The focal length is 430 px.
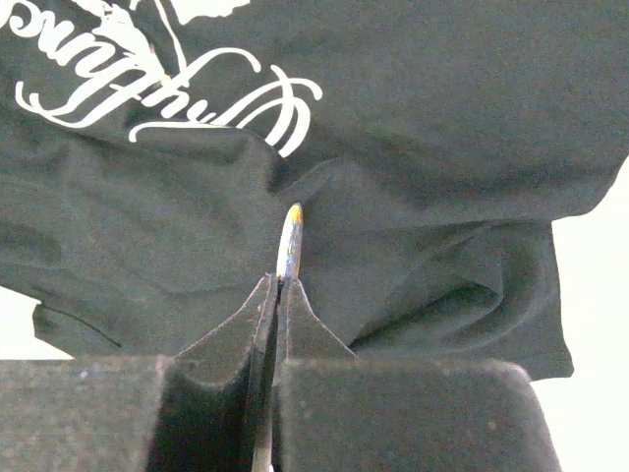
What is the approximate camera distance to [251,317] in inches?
3.99

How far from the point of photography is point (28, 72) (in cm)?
18.7

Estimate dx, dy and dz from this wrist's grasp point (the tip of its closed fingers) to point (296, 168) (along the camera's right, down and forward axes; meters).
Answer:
(0.003, -0.052, 0.068)

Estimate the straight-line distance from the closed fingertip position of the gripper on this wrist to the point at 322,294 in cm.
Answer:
9.0

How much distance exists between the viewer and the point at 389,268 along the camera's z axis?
0.779 ft

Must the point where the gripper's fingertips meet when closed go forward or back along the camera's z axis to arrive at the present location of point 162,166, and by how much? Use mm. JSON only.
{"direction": "forward", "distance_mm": 57}

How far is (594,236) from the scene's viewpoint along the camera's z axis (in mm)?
243

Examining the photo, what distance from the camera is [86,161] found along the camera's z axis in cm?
19.8

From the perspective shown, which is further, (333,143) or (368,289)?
(368,289)

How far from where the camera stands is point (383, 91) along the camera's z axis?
206 mm

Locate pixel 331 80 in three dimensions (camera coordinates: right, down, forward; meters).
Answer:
(0.008, -0.074, 0.203)

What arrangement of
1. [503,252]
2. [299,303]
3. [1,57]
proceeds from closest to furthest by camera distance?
[299,303] → [1,57] → [503,252]

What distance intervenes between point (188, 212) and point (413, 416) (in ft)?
0.665

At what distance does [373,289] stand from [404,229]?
3.8cm

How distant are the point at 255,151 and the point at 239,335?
133 mm

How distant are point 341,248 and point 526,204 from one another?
3.85 inches

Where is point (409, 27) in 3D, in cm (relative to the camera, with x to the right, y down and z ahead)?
(4.3, -9.6, 19.6)

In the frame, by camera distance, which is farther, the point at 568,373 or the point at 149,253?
the point at 568,373

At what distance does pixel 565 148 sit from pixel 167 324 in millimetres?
239

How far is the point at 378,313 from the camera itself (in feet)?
0.815

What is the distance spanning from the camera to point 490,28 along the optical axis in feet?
0.649

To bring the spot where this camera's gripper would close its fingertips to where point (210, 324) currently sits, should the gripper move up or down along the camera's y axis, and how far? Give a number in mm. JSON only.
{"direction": "down", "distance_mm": 34}

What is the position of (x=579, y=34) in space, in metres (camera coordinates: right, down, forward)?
(0.123, -0.093, 0.201)

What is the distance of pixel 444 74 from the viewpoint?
20.5 cm

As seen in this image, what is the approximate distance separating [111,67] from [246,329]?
0.155 metres

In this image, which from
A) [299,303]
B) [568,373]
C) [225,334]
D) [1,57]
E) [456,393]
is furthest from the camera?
[568,373]
